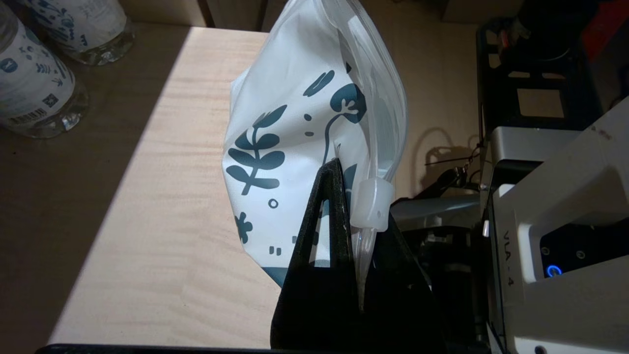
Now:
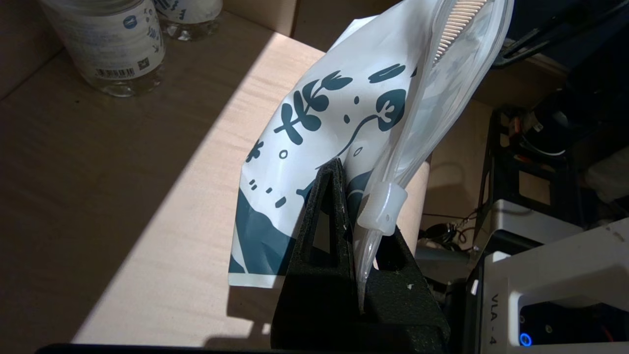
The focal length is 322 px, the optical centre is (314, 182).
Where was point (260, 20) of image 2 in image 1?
[173, 20]
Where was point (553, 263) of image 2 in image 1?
[551, 183]
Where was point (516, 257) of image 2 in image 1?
[518, 186]
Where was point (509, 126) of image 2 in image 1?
[497, 43]
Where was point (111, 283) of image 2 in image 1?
[64, 312]
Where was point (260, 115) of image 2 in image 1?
[185, 114]
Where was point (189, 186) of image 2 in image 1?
[124, 204]
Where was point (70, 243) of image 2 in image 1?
[23, 284]
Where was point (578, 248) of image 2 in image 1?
[570, 160]
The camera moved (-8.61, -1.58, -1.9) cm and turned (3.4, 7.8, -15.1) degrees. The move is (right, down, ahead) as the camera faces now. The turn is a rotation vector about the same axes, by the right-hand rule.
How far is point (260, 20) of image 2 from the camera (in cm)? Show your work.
Same point in image 1: (173, 20)
Lens distortion: small
Without the rotation = (173, 20) rotated by (-3.4, -7.8, 15.1) degrees = (171, -3)
Parallax in x = 171 - 260 = -89 px
Pixels from centre = 171 - 314 = -143 px
Depth = (focal length · move right - pixels from centre · move ahead) / parallax = (322 · (-8.61) - (-143) · (-1.9)) / (-89) = (-2772.42 - 271.7) / (-89) = -3044.12 / (-89) = 34.2 cm
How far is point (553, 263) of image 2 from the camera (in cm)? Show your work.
Same point in image 1: (551, 183)
Lens distortion: small
Without the rotation = (551, 183) rotated by (-3.4, -7.8, 15.1) degrees = (481, 253)
Parallax in x = 481 - 553 = -72 px
Pixels from centre = 481 - 314 = 167 px
Depth = (focal length · move right - pixels from centre · move ahead) / parallax = (322 · (-8.61) - 167 · (-1.9)) / (-72) = (-2772.42 - (-317.3)) / (-72) = -2455.12 / (-72) = 34.1 cm
